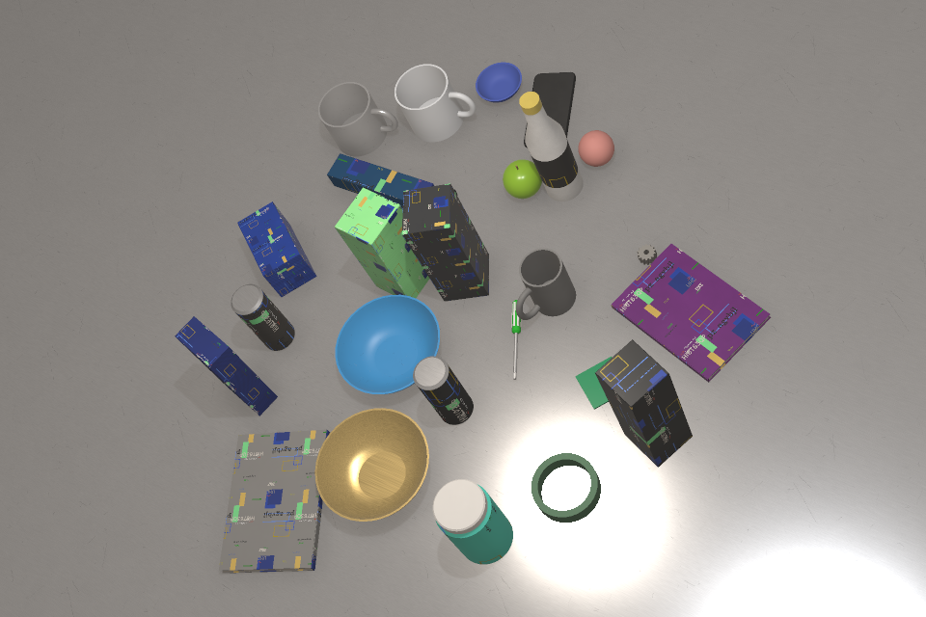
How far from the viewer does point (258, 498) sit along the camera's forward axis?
2.059 metres

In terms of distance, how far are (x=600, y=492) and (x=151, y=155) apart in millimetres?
1069

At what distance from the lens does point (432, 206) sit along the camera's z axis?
6.485 ft

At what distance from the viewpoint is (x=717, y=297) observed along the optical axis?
6.559 ft

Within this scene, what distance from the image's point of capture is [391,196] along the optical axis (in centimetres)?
222.5

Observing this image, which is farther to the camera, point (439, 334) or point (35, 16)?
point (35, 16)

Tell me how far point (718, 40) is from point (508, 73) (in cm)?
34.8

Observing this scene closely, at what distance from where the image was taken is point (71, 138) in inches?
100.20

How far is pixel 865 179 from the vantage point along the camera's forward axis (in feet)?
6.665

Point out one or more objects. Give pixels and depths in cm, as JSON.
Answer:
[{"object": "mug", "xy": [424, 93], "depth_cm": 231.9}, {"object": "bottle", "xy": [550, 150], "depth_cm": 204.8}]

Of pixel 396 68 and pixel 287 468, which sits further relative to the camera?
pixel 396 68

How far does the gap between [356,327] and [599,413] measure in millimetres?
411

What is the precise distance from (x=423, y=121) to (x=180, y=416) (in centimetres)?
61.6

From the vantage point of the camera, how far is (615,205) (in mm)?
2135

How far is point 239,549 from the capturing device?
79.88 inches

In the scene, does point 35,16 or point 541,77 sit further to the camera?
point 35,16

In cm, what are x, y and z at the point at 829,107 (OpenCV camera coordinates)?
(56.1, -30.8, 210.7)

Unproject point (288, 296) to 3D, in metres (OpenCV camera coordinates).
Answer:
(-0.283, -0.020, 2.234)
